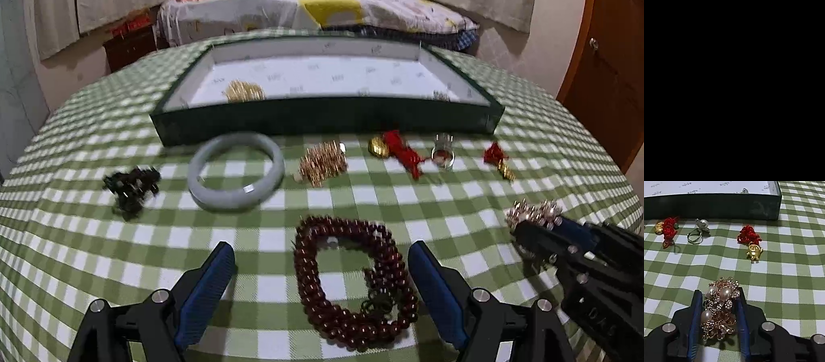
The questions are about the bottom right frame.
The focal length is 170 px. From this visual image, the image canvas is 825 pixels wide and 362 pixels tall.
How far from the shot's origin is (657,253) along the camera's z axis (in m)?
0.171

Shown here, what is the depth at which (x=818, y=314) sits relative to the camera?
0.408ft

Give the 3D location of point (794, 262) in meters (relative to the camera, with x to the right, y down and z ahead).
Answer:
(0.058, -0.008, 0.160)

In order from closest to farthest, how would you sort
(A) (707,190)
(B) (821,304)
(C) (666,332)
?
(C) (666,332), (B) (821,304), (A) (707,190)

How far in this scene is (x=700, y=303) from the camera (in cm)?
10.3

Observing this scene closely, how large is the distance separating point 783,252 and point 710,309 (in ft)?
0.322

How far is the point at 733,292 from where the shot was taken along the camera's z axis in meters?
0.110

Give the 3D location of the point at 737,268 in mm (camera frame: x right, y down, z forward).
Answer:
(3, -3, 157)

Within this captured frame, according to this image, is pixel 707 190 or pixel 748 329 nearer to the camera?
pixel 748 329

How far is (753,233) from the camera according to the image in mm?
168

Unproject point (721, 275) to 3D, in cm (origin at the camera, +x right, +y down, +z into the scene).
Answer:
(-1.2, 0.3, 15.2)

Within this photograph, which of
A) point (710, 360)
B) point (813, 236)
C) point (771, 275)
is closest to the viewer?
point (710, 360)

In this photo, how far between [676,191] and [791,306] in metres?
0.258

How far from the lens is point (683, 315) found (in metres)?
0.087

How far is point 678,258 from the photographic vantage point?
0.165 metres

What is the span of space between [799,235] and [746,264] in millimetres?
77

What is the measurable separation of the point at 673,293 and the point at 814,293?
0.122m

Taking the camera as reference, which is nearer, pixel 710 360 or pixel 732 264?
pixel 710 360

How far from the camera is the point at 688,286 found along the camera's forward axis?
144 mm

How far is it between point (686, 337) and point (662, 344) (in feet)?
0.040

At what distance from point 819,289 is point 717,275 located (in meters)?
0.094

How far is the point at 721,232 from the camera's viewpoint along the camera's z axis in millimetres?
188
